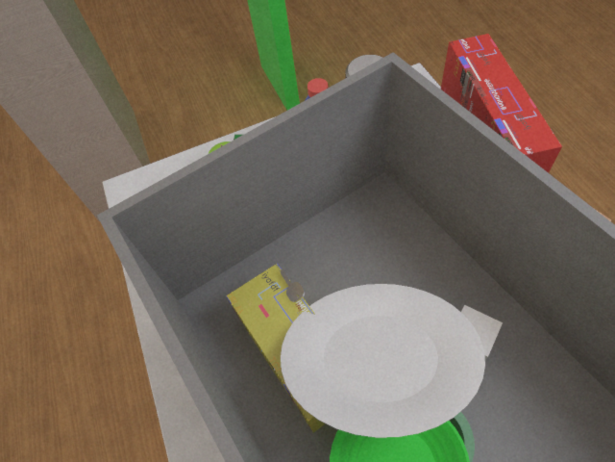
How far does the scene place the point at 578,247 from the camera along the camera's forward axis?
0.490 m

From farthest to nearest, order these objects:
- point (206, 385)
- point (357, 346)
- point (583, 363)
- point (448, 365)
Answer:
point (583, 363)
point (357, 346)
point (448, 365)
point (206, 385)

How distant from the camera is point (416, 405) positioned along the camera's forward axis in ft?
1.532

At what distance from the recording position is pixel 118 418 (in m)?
1.401

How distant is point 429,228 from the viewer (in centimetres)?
71.7

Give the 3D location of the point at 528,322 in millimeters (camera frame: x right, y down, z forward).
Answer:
(286, 119, 629)

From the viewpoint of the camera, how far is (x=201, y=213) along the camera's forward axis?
1.935 feet

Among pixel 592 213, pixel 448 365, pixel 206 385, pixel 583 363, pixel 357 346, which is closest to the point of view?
pixel 206 385

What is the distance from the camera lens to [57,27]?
1.200 m

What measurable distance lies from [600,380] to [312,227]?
41.9cm

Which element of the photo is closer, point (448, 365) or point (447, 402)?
point (447, 402)

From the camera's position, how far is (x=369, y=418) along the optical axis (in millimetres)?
459

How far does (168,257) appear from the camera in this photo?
2.013 ft

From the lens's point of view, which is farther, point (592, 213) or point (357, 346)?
point (357, 346)

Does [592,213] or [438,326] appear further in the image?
[438,326]

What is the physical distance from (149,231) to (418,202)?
0.395 meters

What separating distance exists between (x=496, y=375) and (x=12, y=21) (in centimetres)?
127.7

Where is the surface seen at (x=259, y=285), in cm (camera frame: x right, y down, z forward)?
(-6.0, 6.9, 61.4)

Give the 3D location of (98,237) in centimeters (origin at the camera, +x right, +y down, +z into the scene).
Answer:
(-75.4, 2.3, 174.7)

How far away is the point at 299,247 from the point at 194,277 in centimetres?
15.7

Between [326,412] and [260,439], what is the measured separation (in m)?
0.158

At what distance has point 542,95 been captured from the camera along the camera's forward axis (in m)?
1.903

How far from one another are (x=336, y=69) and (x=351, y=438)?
1816mm
